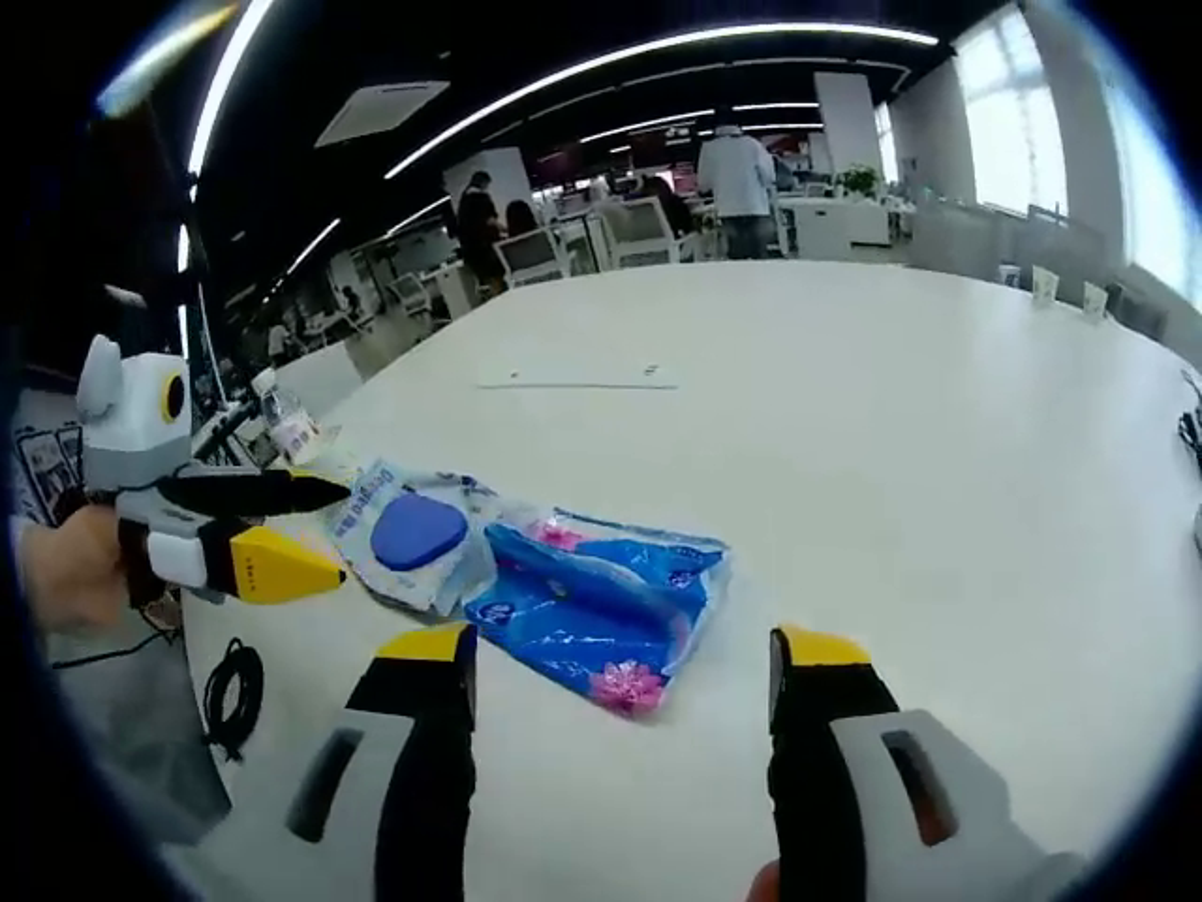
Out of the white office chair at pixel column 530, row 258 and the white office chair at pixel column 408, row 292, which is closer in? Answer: The white office chair at pixel column 530, row 258
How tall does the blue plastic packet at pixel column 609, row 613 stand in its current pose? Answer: 1.7 inches
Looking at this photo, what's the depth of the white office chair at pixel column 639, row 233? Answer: 92.8 inches
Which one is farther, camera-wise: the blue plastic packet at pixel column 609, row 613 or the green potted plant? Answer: The green potted plant
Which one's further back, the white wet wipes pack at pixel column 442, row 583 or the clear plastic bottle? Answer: The clear plastic bottle
